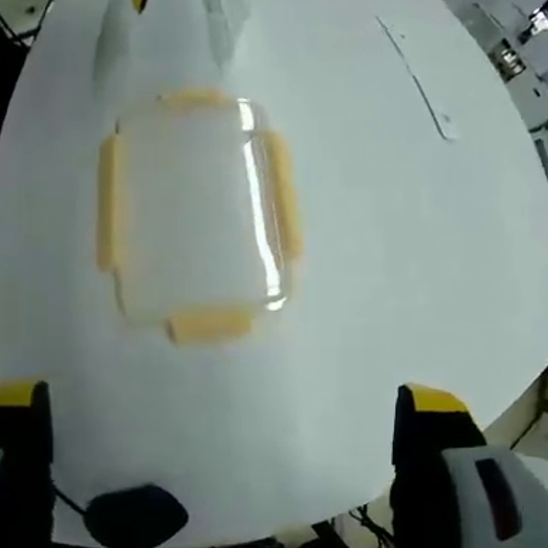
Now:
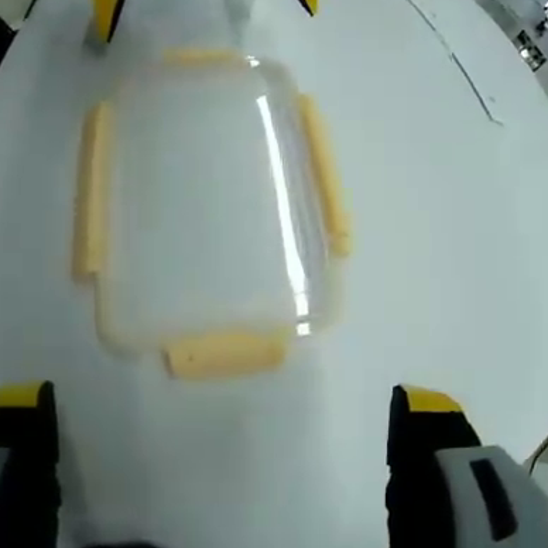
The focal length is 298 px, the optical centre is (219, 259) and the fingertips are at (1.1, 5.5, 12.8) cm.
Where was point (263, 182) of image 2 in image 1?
[240, 200]
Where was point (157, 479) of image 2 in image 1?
[163, 423]
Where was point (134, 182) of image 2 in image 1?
[143, 199]
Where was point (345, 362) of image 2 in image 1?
[299, 334]
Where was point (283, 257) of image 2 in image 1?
[257, 255]
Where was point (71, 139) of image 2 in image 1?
[90, 157]
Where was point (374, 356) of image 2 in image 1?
[328, 334]
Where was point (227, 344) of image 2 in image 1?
[212, 318]
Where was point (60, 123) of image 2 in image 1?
[77, 142]
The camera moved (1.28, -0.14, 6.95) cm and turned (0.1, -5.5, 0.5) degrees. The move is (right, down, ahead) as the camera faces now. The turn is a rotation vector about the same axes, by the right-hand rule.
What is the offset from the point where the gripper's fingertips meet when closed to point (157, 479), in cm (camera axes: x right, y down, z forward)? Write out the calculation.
Same point in image 1: (163, 423)
Lens distortion: too large to triangulate
Depth ~ 14.2 cm
Right of the camera ~ -3.8 cm
Down from the camera ~ 13.4 cm
Offset = (right, down, depth) - fingertips = (-3.8, 13.4, 14.2) - (1.1, 5.5, 12.8) = (-4.9, 7.9, 1.4) cm
Between the fingers? no
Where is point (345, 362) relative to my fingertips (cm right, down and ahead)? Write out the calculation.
Same point in image 1: (299, 334)
Lens distortion: too large to triangulate
Depth ~ 16.3 cm
Right of the camera ~ 7.7 cm
Down from the camera ~ 6.3 cm
Offset = (right, down, depth) - fingertips = (7.7, 6.3, 16.3) - (1.1, 5.5, 12.8) = (6.6, 0.8, 3.5) cm
Between the fingers? no
